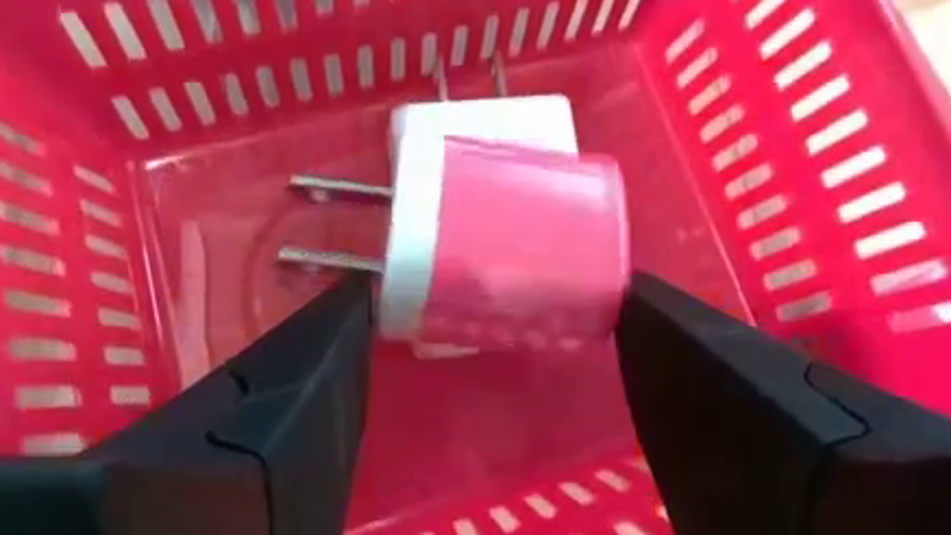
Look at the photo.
<question>left/right distance from the fingertips to the red tray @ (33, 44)
Measure in centimeters. Number only. Count right as positive.</question>
<answer>-7.8</answer>
<question>Distance and direction, both horizontal and vertical, from the gripper's aim to the pink plug block (centimeters)? Number only. Use signs: + is right and up.</question>
<answer>0.0, 1.1</answer>
<question>From the tips of the fingers, how far forward along the approach axis is the red tray (centimeters)? Number only.</question>
<answer>2.2</answer>
<question>In the picture from the camera on the wrist, what's the up/down difference between the red tray and the gripper's direction line (centimeters)? Number only. Use signs: + is up.</question>
<answer>3.7</answer>
